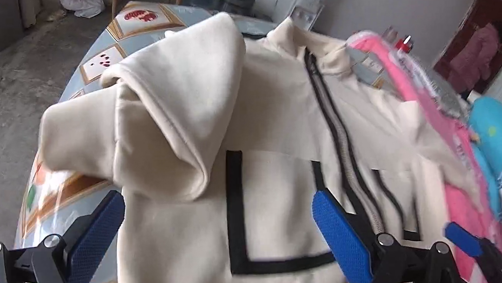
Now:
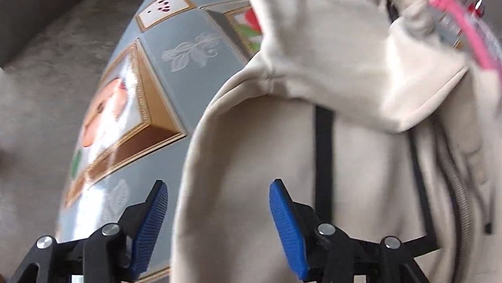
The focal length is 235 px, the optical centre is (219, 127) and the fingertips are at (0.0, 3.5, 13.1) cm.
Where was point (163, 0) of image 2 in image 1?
[105, 54]
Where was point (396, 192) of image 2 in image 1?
[303, 214]
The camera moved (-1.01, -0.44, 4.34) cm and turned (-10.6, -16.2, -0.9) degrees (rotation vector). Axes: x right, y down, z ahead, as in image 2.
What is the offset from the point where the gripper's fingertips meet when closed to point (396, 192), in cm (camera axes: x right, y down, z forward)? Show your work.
Match in image 1: (303, 214)
Lens distortion: too large to triangulate
Depth by eye ≈ 14.1 cm
Right of the camera ≈ 14.0 cm
Down from the camera ≈ 5.1 cm
From the fingertips = (right, down, depth) - fingertips = (14.0, 5.1, 14.1) - (0.0, 3.5, 13.1) = (14.0, 1.6, 1.0) cm
Between the fingers? no
